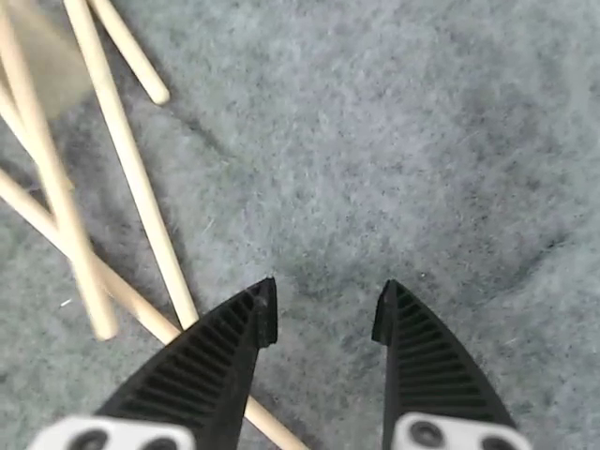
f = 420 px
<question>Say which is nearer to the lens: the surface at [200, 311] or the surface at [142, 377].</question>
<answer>The surface at [142, 377]</answer>
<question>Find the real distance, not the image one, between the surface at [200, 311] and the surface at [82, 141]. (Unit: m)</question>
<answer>Approximately 0.065 m</answer>
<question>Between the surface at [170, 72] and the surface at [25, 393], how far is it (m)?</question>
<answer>Approximately 0.111 m</answer>
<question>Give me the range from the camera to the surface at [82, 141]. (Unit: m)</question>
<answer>Approximately 0.131 m</answer>
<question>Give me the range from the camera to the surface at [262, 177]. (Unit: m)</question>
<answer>Approximately 0.140 m</answer>
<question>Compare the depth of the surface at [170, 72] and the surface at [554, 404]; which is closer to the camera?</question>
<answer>The surface at [170, 72]</answer>
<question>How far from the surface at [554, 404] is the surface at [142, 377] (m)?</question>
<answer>Approximately 0.149 m</answer>
